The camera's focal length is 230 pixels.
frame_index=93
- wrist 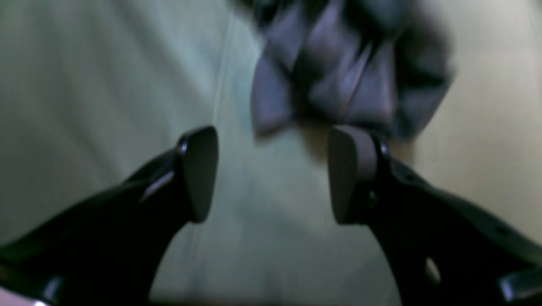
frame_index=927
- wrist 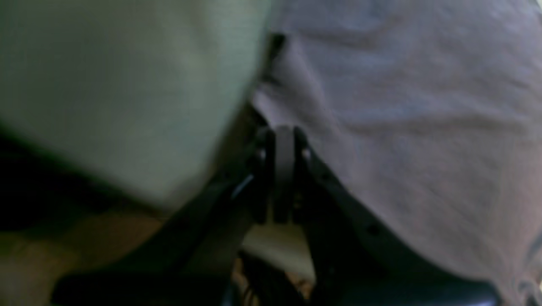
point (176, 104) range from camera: 5.9 inches
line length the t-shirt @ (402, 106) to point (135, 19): 8.7 inches
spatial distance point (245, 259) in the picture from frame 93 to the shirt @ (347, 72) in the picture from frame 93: 9.0 inches
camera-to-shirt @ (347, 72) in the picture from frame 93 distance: 10.5 inches
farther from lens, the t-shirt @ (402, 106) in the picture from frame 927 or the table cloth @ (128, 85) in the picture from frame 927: the t-shirt
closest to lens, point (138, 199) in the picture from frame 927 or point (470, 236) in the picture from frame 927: point (138, 199) in the picture from frame 927
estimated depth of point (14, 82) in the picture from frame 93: 8.5 inches
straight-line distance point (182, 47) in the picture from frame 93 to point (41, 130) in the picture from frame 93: 6.1 inches
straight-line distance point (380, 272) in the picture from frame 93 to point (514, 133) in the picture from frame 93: 10.3 inches
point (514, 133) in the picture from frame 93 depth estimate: 11.6 inches
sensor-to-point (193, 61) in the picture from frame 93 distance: 9.7 inches
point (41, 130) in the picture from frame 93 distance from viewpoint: 8.4 inches
